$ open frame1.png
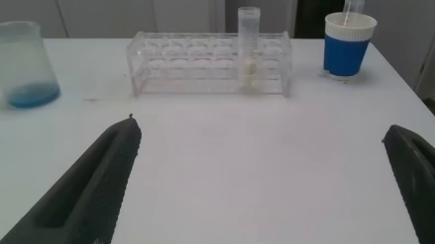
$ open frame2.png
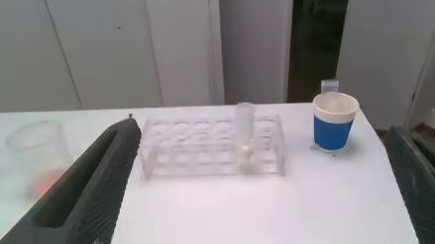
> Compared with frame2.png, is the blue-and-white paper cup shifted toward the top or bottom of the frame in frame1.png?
top
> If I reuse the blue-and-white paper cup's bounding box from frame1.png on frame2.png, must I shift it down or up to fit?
down
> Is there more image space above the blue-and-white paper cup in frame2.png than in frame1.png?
yes
